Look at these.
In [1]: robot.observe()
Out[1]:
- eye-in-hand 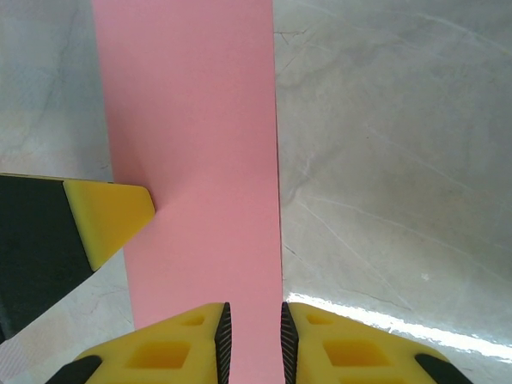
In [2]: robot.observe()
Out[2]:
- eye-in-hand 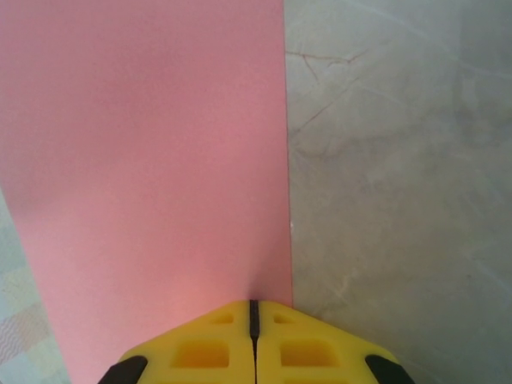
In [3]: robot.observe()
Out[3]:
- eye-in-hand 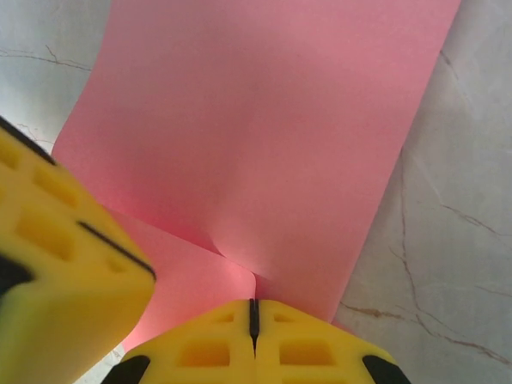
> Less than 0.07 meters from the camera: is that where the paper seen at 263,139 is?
no
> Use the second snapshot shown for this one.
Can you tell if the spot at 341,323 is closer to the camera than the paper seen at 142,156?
yes
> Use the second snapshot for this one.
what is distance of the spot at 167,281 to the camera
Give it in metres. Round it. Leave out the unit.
0.11
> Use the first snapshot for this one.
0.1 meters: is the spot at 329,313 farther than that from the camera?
no
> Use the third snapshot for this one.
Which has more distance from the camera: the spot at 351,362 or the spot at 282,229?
spot at 282,229
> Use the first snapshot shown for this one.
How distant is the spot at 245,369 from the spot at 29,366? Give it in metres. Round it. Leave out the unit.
0.39
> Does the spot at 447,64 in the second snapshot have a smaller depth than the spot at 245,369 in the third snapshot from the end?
yes
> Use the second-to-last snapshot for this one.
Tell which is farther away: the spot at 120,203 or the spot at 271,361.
spot at 120,203
